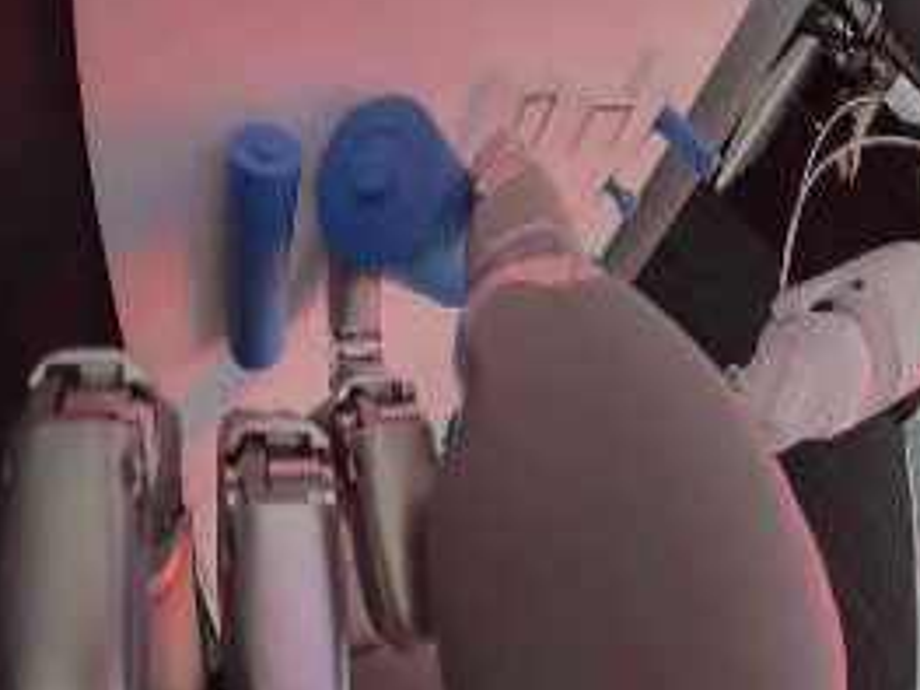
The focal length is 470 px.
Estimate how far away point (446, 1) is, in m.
0.103
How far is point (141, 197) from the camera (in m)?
0.077
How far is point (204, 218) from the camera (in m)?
0.092
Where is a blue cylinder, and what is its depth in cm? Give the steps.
Pixel: (260, 239)
Edge pixels: (262, 124), (262, 366)
Size in the image = 366 - 124 = 242 px
True size: about 4.7 cm
Distance from the camera = focal length * true size / size in the image = 470 * 4.7 / 242 = 9.1 cm
